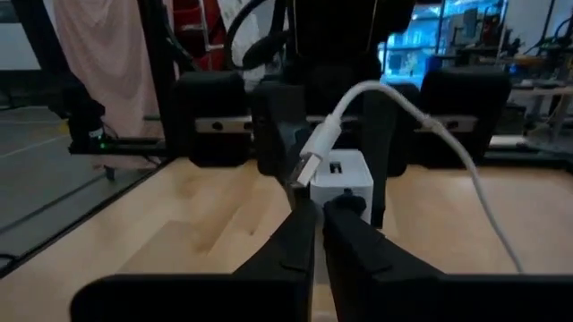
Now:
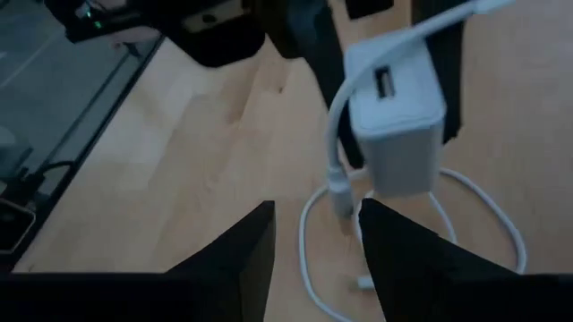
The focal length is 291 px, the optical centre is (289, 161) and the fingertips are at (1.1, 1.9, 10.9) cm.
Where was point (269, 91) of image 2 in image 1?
[241, 232]
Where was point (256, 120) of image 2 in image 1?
[226, 253]
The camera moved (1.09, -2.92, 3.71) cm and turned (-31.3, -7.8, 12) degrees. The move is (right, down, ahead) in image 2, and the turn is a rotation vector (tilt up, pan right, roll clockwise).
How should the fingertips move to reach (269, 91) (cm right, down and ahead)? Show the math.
Match in image 1: (241, 232)
Lens distortion: small
Without the rotation = (241, 232) rotated by (31.3, 7.8, -12) degrees = (280, 74)
Disparity in y = 74 - 91 = -17 px
Pixels from centre = 74 - 161 = -87 px
Depth = (focal length * move down - pixels from centre * move ahead) / disparity = (291 * (-2.92) - (-87) * 3.71) / (-17) = (-849.72 - (-322.77)) / (-17) = -526.95 / (-17) = 31.0 cm
Right of the camera = (x - centre x) * depth / focal length = (269 - 289) * 31.0 / 291 = -2.1 cm
Down from the camera = (y - centre y) * depth / focal length = (91 - 161) * 31.0 / 291 = -7.5 cm
From the fingertips = (right, down, depth) - fingertips = (-2.1, -7.5, 31.0) - (1.1, 1.9, 10.9) = (-3.2, -9.4, 20.1) cm
Between the fingers? no
